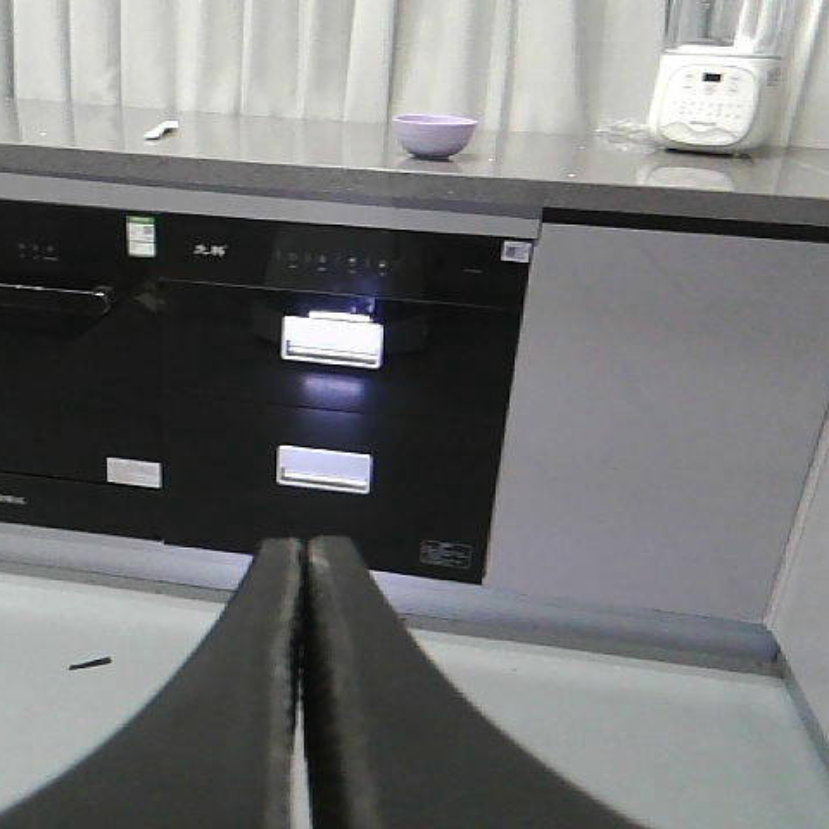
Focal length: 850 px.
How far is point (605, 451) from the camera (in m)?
1.376
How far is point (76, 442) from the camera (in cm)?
153.4
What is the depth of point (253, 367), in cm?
141.8
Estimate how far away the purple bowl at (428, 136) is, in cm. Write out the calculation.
True size ≈ 11.7 cm
Edge pixels: (396, 136), (472, 136)
Size in the image = 472 - 396 = 76 px
Distance = focal length · true size / size in the image = 850 · 11.7 / 76 = 130.9 cm
